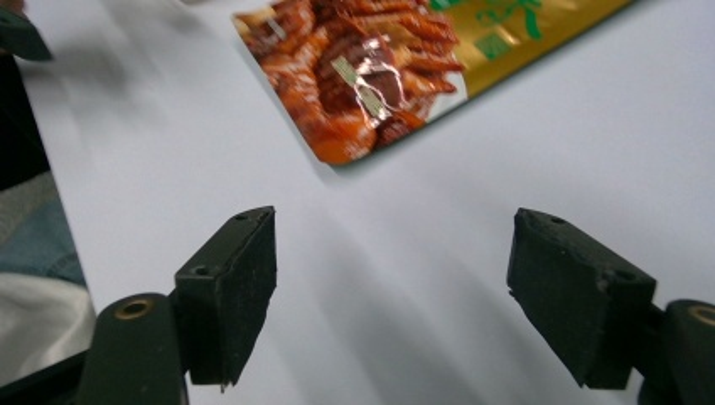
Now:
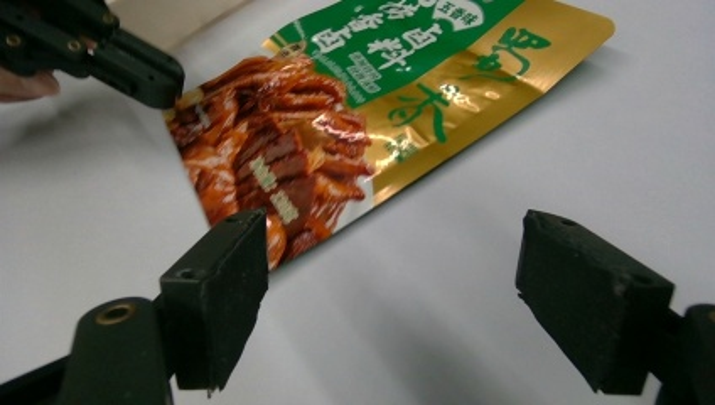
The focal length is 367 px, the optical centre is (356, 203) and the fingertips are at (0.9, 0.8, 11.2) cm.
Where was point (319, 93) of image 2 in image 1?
[401, 0]
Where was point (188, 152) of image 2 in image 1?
[264, 60]
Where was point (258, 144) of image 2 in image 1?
[339, 46]
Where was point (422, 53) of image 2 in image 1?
out of view
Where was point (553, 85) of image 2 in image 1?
out of view
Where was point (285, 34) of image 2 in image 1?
out of view
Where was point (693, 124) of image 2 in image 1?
out of view
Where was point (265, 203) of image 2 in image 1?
[351, 99]
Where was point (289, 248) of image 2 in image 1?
[379, 136]
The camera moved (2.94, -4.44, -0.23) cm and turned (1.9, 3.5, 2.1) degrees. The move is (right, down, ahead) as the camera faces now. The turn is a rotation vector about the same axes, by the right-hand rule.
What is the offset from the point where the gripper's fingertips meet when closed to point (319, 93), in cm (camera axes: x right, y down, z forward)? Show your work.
In image 1: (401, 0)
Lens distortion: small
Corrected for the turn = (401, 0) rotated by (-1.9, -3.5, -2.1) degrees = (371, 15)
Shift in y = 15 − 93 = -78 px
Pixels from centre = 15 − 203 = -188 px
Depth = (focal length × move down − pixels from centre × move ahead) ÷ shift = (367 × (-4.44) − (-188) × (-0.23)) ÷ (-78) = (-1629.48 − 43.24) ÷ (-78) = -1672.72 ÷ (-78) = 21.4 cm
Right of the camera = (x − centre x) × depth ÷ focal length = (319 − 356) × 21.4 ÷ 367 = -2.2 cm
Down from the camera = (y − centre y) × depth ÷ focal length = (93 − 203) × 21.4 ÷ 367 = -6.4 cm
Offset = (right, down, depth) − fingertips = (-2.2, -6.4, 21.4) − (0.9, 0.8, 11.2) = (-3.1, -7.2, 10.2) cm
Between the fingers? no
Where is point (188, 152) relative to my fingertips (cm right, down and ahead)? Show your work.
In image 1: (264, 60)
Lens distortion: small
Corrected for the turn = (264, 60) rotated by (-1.9, -3.5, -2.1) degrees = (236, 75)
Shift in y = 75 − 152 = -77 px
Pixels from centre = 75 − 203 = -128 px
Depth = (focal length × move down − pixels from centre × move ahead) ÷ shift = (367 × (-4.44) − (-128) × (-0.23)) ÷ (-77) = (-1629.48 − 29.44) ÷ (-77) = -1658.92 ÷ (-77) = 21.5 cm
Right of the camera = (x − centre x) × depth ÷ focal length = (188 − 356) × 21.5 ÷ 367 = -9.8 cm
Down from the camera = (y − centre y) × depth ÷ focal length = (152 − 203) × 21.5 ÷ 367 = -3.0 cm
Offset = (right, down, depth) − fingertips = (-9.8, -3.0, 21.5) − (0.9, 0.8, 11.2) = (-10.7, -3.8, 10.3) cm
Between the fingers? no
